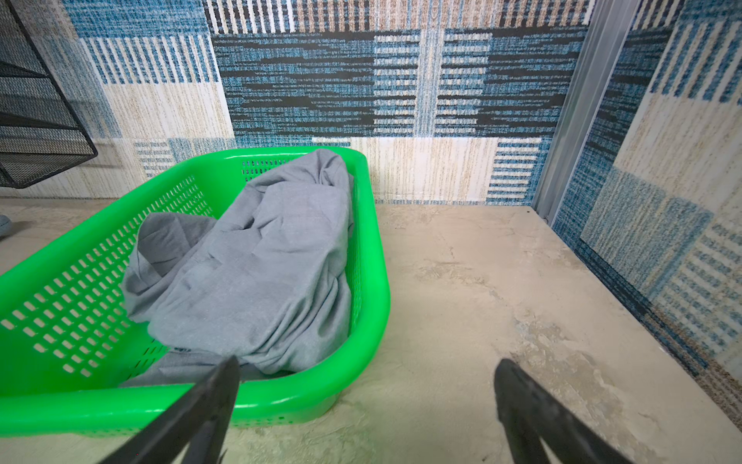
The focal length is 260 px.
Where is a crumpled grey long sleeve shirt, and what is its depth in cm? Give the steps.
Location: (261, 273)
Endpoints: (125, 273), (347, 261)
Span in pixels = √((347 - 125)² + (273 - 261)²) = 222 px
Physical span ≈ 21.5 cm
Distance from the camera = focal length · physical span / span in pixels = 260 · 21.5 / 222 = 25.2 cm
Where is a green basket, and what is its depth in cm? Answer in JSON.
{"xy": [281, 398], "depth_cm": 12.1}
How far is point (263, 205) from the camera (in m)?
0.32
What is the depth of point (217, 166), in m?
0.40
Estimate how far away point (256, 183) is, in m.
0.38
